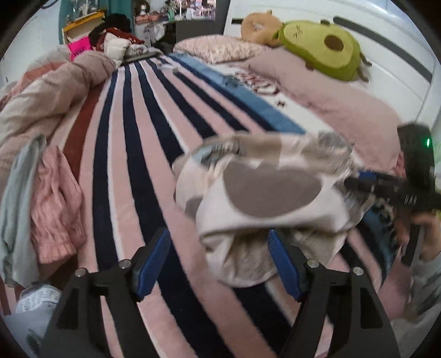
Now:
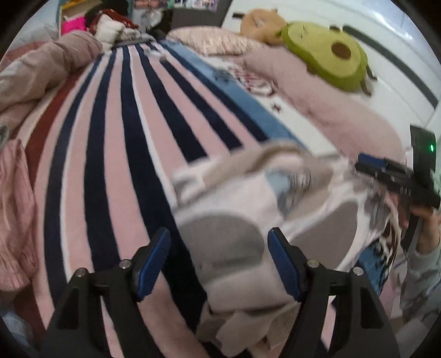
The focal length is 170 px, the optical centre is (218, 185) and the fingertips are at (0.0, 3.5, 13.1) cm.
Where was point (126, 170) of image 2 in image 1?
[165, 162]
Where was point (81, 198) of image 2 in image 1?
[128, 184]
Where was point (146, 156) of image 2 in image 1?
[179, 151]
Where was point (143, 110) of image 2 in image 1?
[169, 116]
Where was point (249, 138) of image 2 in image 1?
[259, 129]
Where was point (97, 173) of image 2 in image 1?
[139, 165]
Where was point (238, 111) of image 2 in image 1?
[249, 110]
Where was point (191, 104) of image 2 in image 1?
[209, 108]
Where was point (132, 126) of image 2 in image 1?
[162, 130]
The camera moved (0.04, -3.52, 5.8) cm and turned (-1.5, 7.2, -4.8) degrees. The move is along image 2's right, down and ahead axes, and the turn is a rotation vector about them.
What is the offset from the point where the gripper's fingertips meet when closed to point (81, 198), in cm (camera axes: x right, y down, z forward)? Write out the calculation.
Match in image 1: (128, 184)
Lens distortion: too large to triangulate
Estimated depth ≈ 15.3 cm
Right of the camera ≈ -16.4 cm
Down from the camera ≈ 1.5 cm
From the fingertips = (right, down, depth) - fingertips = (-16.4, 1.5, 15.3) - (0.0, 3.5, 13.1) = (-16.4, -2.0, 2.2) cm
If I closed now, would that point be between the fingertips? no
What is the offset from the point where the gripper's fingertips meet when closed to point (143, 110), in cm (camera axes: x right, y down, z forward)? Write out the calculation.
Match in image 1: (169, 116)
Lens distortion: too large to triangulate
Estimated depth ≈ 27.1 cm
Right of the camera ≈ -14.1 cm
Down from the camera ≈ -14.1 cm
From the fingertips = (right, down, depth) - fingertips = (-14.1, -14.1, 27.1) - (0.0, 3.5, 13.1) = (-14.1, -17.6, 14.0) cm
If I closed now, would that point be between the fingertips? no
